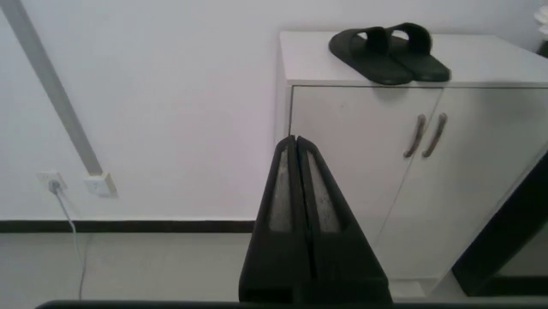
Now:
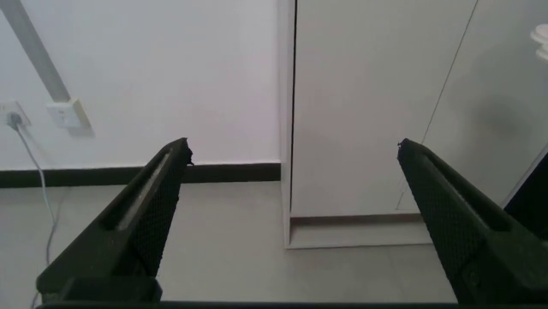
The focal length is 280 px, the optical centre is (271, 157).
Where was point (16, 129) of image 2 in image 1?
[55, 193]
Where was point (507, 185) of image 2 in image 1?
[439, 266]
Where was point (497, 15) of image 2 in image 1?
[423, 183]
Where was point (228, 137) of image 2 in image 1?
[229, 203]
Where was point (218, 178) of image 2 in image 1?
[219, 231]
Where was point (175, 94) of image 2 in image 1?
[189, 174]
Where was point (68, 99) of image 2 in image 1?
[101, 172]
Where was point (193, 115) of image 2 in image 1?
[202, 187]
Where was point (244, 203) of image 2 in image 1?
[240, 254]
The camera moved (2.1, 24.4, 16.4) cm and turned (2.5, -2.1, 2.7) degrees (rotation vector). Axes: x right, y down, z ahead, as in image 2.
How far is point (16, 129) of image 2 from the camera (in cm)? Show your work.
In image 1: (55, 193)
Lens distortion: small
Without the rotation = (55, 193) rotated by (-2.5, 2.1, -2.7) degrees = (72, 214)
Shift in y = 214 - 129 = 85 px
Pixels from centre = 214 - 157 = 57 px
Depth = (focal length * move down - pixels from centre * move ahead) / shift = (280 * 24.4 - 57 * 16.4) / 85 = (6832 - 934.8) / 85 = 5897.2 / 85 = 69.4 cm
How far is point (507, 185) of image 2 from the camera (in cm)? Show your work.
In image 1: (439, 266)
Lens distortion: small
Without the rotation = (439, 266) rotated by (-2.5, 2.1, -2.7) degrees = (462, 274)
Shift in y = 274 - 185 = 89 px
Pixels from centre = 274 - 157 = 117 px
Depth = (focal length * move down - pixels from centre * move ahead) / shift = (280 * 24.4 - 117 * 16.4) / 89 = (6832 - 1918.8) / 89 = 4913.2 / 89 = 55.2 cm
